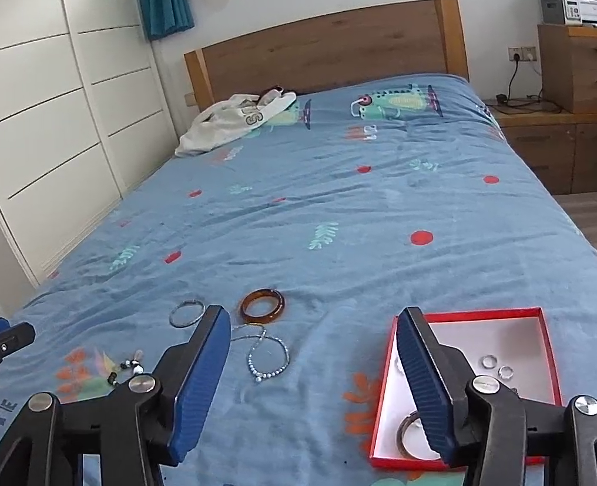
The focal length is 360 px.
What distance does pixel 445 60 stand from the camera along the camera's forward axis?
1586 millimetres

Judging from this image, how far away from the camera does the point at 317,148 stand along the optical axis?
124.8 cm

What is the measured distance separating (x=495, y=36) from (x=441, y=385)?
205.4 centimetres

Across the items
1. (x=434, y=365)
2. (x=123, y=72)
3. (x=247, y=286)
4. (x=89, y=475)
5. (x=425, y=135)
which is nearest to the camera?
(x=434, y=365)

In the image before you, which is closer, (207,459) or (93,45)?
(207,459)

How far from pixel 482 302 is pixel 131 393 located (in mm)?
514

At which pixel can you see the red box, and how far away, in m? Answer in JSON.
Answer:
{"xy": [548, 348], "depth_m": 0.345}

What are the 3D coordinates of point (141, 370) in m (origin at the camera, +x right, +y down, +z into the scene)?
(-0.259, 0.213, 0.536)

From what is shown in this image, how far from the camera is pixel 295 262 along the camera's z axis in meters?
0.692

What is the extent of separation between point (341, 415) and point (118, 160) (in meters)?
1.791

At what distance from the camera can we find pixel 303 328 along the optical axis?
21.13 inches

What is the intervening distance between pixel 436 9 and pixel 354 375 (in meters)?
1.788

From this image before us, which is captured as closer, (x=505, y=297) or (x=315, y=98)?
(x=505, y=297)

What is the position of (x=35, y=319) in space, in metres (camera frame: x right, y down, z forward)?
(-0.696, 0.212, 0.760)

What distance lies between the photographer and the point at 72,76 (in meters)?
1.362

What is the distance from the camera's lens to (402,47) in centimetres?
160.8

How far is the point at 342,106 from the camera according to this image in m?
1.491

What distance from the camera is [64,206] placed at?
1.371 m
